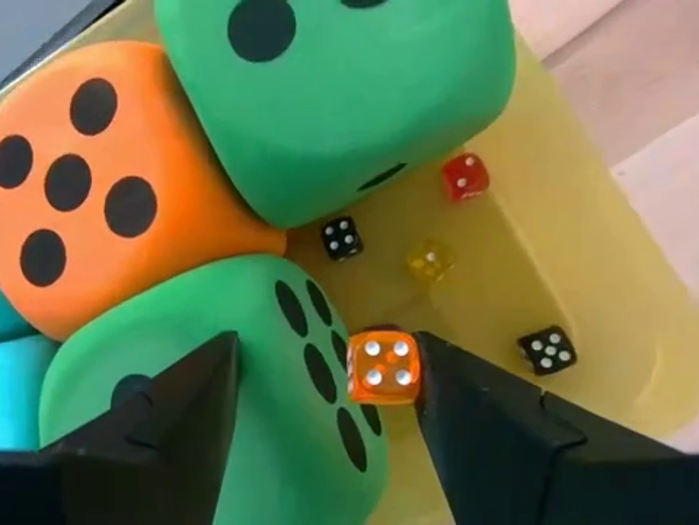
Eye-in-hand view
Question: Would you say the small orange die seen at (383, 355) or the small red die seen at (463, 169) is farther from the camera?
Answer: small red die

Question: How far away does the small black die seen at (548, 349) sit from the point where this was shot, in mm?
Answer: 161

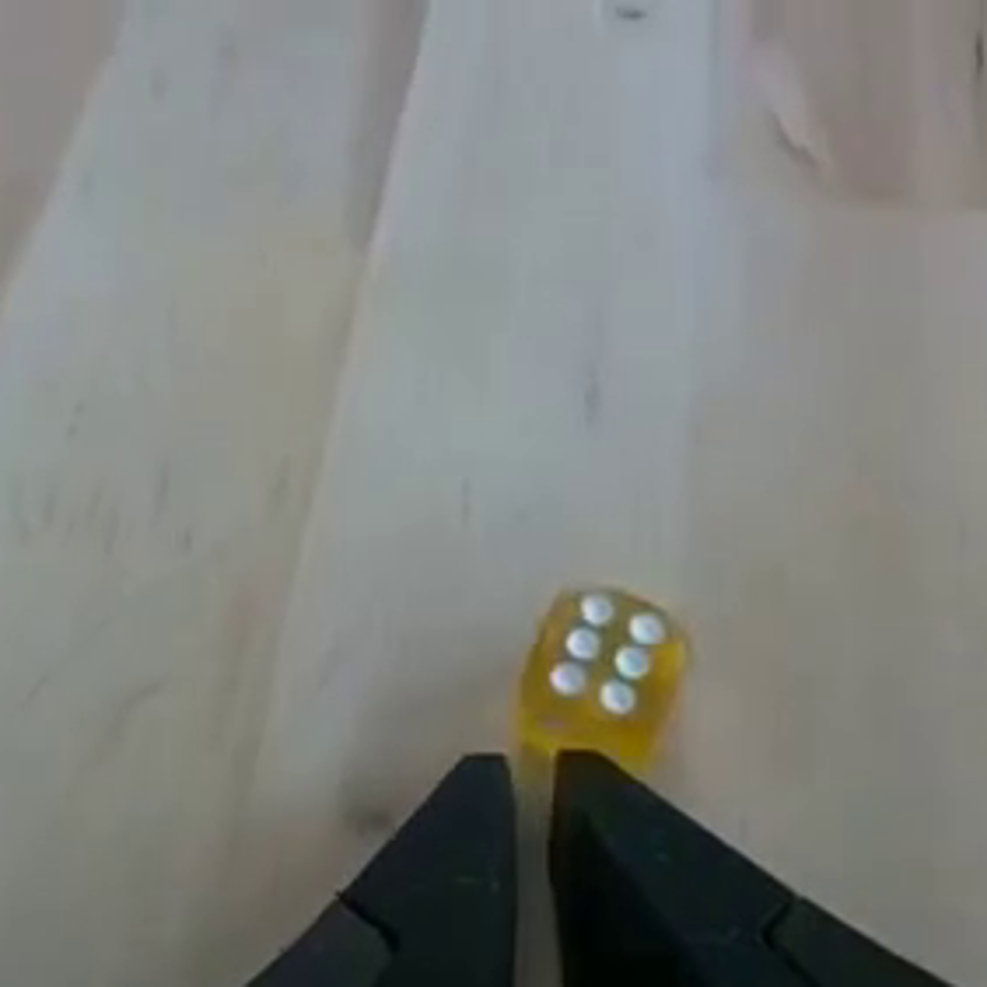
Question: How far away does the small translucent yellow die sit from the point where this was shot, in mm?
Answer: 108

